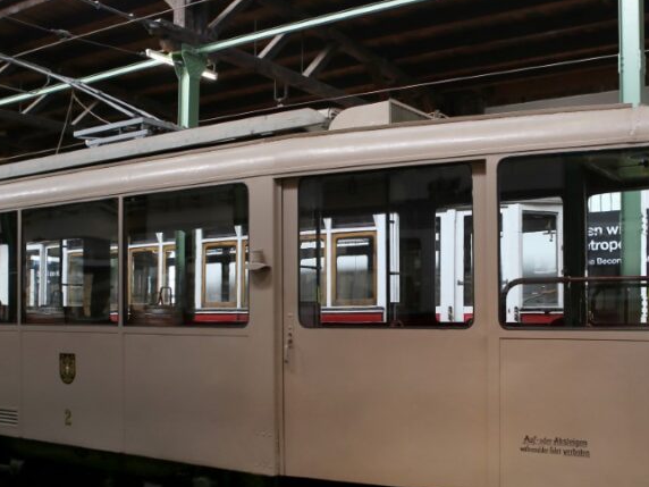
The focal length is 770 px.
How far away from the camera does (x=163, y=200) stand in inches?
229

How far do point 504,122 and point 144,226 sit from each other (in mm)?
2841

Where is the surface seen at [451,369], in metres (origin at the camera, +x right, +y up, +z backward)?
(0.75, -0.75, -4.51)

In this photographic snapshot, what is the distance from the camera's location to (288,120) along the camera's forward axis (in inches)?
217

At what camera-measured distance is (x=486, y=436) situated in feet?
14.4

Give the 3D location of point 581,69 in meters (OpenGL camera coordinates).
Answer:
(5.14, 3.46, -15.39)

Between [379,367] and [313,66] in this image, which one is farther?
[313,66]

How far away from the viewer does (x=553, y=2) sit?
12.3 m

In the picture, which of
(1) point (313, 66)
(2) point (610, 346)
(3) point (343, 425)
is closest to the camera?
(2) point (610, 346)

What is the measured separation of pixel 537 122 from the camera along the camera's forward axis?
446 centimetres

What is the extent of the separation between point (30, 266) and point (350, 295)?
3.28 meters

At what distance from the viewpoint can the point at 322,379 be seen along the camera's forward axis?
4.94 m

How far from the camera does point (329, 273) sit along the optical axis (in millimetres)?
5001

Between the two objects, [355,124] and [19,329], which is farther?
[19,329]

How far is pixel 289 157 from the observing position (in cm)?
518

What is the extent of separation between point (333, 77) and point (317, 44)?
2.05m

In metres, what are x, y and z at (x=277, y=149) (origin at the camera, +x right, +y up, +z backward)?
(-0.32, 0.64, -5.26)

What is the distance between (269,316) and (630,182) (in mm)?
2394

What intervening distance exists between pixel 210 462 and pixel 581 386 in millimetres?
2649

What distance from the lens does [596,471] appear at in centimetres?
409

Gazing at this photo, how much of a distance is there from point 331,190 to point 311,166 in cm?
21

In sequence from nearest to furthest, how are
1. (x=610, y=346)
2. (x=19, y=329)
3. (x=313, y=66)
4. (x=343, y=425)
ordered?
(x=610, y=346)
(x=343, y=425)
(x=19, y=329)
(x=313, y=66)

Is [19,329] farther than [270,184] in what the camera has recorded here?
Yes
